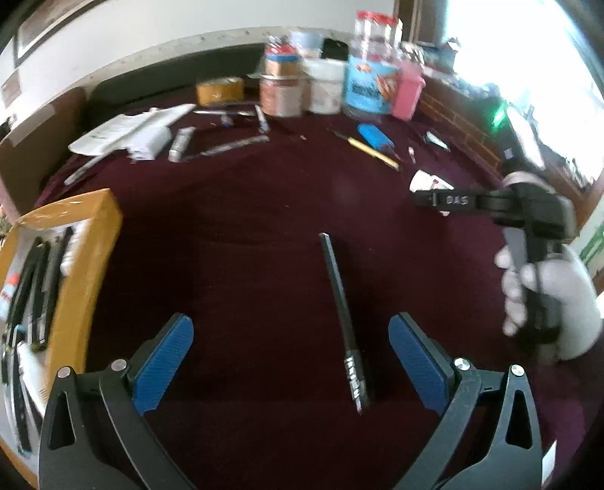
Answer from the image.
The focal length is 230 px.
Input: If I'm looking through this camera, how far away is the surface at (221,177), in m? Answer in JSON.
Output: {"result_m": 0.252}
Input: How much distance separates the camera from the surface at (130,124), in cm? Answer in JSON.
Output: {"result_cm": 38.5}
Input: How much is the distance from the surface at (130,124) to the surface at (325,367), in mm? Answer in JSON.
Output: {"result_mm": 587}
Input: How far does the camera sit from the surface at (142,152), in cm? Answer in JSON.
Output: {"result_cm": 27.6}
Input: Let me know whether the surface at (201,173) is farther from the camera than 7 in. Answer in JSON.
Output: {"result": true}
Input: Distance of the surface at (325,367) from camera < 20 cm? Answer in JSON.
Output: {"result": true}
